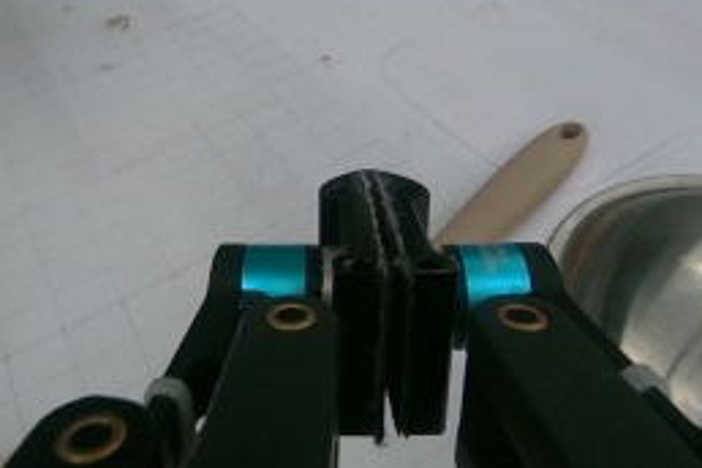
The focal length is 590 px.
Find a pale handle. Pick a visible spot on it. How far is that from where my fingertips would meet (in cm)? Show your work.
Where the fingertips would meet: pixel (354, 235), depth ≈ 11.2 cm
Pale handle: pixel (534, 172), depth ≈ 24.8 cm
Forward = object depth − fingertip depth = 24.8 − 11.2 = 13.6 cm
Right of the fingertips ≈ 8.7 cm
Down from the fingertips ≈ -1.8 cm
Total distance = √(forward² + right² + down²) = √(13.6² + 8.7² + (-1.8)²) = 16.2 cm
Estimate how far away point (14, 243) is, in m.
0.273
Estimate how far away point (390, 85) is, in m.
0.327
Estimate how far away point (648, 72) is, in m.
0.314
